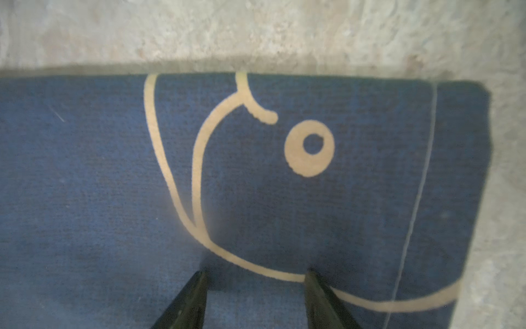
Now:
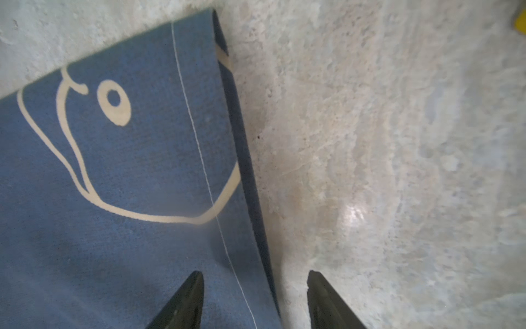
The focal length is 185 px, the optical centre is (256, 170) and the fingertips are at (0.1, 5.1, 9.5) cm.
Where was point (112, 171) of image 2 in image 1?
[239, 209]
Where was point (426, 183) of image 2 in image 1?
out of view
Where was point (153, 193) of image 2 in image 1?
[293, 250]
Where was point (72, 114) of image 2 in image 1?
[223, 134]
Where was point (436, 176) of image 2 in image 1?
out of view
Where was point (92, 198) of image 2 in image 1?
[198, 233]
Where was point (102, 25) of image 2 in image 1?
[285, 31]
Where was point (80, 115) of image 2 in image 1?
[235, 140]
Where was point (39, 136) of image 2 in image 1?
[152, 142]
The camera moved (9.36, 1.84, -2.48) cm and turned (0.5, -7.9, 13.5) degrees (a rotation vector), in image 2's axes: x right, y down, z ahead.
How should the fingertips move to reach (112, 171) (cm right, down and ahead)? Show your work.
Same point in image 1: (239, 209)
Lens distortion: small
Corrected for the turn = (239, 209) rotated by (-0.5, 7.9, -13.5) degrees = (274, 211)
Parallax in x = 274 - 112 = 162 px
Pixels from centre = 274 - 256 = 18 px
Depth = (focal length · move right - pixels from centre · move ahead) / parallax = (185 · 9.36 - 18 · (-2.48)) / 162 = (1731.6 - (-44.64)) / 162 = 1776.24 / 162 = 11.0 cm
Right of the camera = (x - centre x) · depth / focal length = (112 - 256) · 11.0 / 185 = -8.6 cm
Down from the camera = (y - centre y) · depth / focal length = (171 - 170) · 11.0 / 185 = 0.1 cm
Offset = (right, down, depth) - fingertips = (-8.6, 0.1, 11.0) - (0.1, 5.1, 9.5) = (-8.7, -5.0, 1.5) cm
Would the fingertips close on that exact spot? no
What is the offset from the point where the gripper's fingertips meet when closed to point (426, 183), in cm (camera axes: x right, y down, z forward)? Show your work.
Same point in image 1: out of view, so can't triangulate
Depth by eye ≈ 8.5 cm
Right of the camera = (x - centre x) · depth / focal length = (426 - 256) · 8.5 / 185 = 7.8 cm
Down from the camera = (y - centre y) · depth / focal length = (183 - 170) · 8.5 / 185 = 0.6 cm
Offset = (right, down, depth) - fingertips = (7.8, 0.6, 8.5) - (0.1, 5.1, 9.5) = (7.7, -4.5, -1.0) cm
Would the fingertips close on that exact spot? no
